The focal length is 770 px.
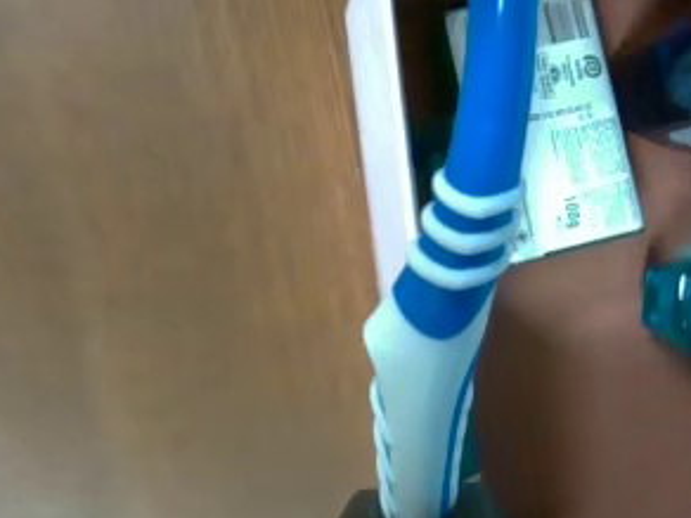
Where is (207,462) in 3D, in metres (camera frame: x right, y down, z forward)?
(-0.048, 0.072, 0.276)

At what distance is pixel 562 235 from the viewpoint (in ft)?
0.84

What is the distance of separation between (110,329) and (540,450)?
162mm

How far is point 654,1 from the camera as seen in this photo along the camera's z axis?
28.8 cm

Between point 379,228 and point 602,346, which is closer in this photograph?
point 379,228

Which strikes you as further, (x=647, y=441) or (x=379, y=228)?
(x=647, y=441)

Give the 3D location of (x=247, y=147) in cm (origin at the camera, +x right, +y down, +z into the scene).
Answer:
(-3.5, -4.0, 27.8)

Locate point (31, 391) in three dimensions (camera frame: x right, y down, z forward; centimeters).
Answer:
(-10.7, 4.6, 27.2)

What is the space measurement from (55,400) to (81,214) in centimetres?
6.5

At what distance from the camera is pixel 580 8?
0.26m

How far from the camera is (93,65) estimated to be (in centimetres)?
27.4

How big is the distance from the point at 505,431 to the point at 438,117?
11.8 centimetres

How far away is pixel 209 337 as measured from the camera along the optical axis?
10.89 inches

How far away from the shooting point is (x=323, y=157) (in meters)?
0.28

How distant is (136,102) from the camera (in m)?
0.28

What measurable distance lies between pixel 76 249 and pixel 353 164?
3.99 inches

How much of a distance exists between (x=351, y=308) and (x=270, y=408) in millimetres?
46

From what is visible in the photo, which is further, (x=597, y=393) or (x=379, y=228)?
(x=597, y=393)

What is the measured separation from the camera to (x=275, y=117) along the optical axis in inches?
10.99

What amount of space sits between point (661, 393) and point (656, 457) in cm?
2.5

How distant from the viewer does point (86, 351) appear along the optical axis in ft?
0.90
